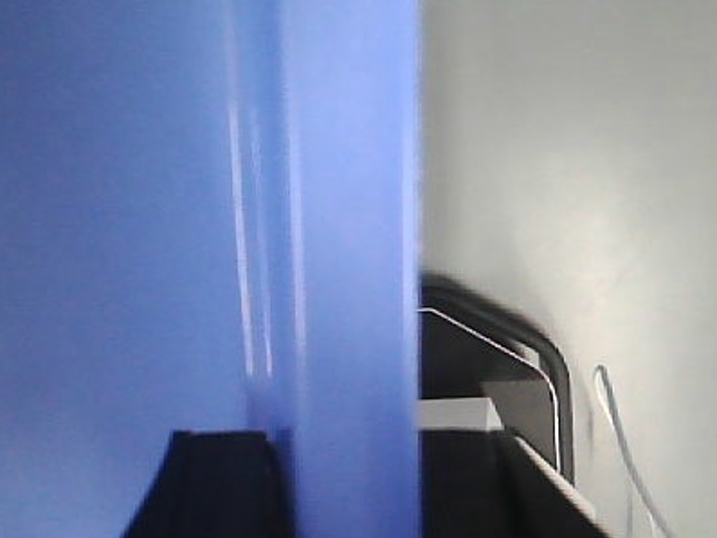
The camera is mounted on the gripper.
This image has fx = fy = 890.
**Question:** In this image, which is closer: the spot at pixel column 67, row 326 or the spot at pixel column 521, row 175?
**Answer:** the spot at pixel column 67, row 326

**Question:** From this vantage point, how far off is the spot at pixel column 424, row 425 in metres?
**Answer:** 0.956 meters

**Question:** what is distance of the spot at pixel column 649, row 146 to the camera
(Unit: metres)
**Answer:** 0.942 meters

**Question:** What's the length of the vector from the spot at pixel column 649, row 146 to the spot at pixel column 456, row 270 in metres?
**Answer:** 0.270 meters

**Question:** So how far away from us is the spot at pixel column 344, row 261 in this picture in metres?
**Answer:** 0.107 meters

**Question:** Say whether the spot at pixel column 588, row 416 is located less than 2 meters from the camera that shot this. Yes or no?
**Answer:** yes

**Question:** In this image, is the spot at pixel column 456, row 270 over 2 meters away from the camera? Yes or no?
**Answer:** no

